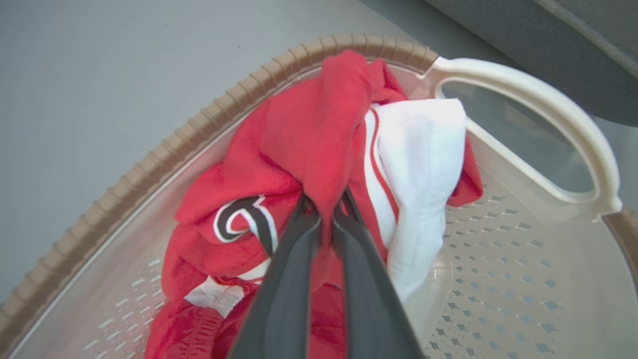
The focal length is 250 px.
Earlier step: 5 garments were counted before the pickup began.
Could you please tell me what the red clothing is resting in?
The red clothing is in a white plastic basket with a tan rim.

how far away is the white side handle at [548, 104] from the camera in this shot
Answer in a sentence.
I'd estimate 10.1 cm.

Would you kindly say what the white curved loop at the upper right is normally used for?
Lifting and carrying

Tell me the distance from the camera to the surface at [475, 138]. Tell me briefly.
Estimated at 14.1 cm.

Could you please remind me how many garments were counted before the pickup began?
5 garments

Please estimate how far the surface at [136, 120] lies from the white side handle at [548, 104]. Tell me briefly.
Around 34.9 cm.

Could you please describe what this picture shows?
A robot gripper is holding red fabric over a white perforated basket containing red and white clothes, with a grey surface around it.

